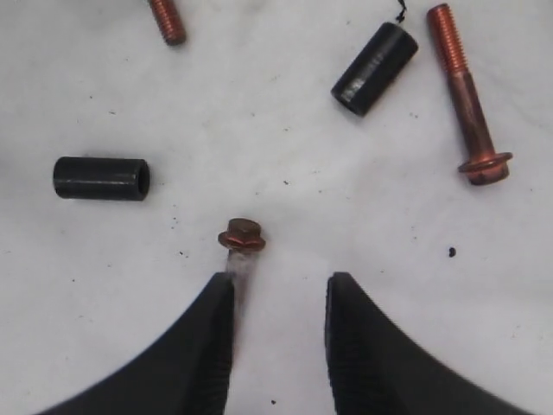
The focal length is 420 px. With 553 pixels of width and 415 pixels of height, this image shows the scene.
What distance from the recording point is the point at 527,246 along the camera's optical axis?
0.584 feet

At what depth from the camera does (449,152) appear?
173 mm

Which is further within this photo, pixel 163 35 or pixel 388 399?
pixel 163 35

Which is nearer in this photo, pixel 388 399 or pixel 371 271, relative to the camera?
pixel 388 399

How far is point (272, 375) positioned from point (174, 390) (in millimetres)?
141

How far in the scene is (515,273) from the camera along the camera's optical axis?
180mm

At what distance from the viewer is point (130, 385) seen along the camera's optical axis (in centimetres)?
6.5

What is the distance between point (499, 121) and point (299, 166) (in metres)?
0.083

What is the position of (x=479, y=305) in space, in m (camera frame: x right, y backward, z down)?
(0.085, -0.183, 0.050)

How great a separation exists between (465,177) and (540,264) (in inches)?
1.96

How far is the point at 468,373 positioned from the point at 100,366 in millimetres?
168

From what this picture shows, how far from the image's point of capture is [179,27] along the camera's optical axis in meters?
0.165

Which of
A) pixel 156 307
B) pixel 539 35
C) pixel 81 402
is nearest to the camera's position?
pixel 81 402

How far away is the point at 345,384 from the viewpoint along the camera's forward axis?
0.304ft

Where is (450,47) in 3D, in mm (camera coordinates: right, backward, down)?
(63, -160, -54)

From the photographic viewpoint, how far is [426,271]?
0.598 feet

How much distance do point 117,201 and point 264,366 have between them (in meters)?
0.100

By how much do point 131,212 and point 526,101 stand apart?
0.559ft

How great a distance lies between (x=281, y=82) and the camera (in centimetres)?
17.2

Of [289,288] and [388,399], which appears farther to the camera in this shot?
[289,288]

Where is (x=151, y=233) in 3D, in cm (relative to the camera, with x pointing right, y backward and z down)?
(-5.9, -18.6, 1.9)

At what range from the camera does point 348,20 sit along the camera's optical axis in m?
0.167

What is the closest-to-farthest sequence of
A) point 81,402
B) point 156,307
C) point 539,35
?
point 81,402, point 539,35, point 156,307
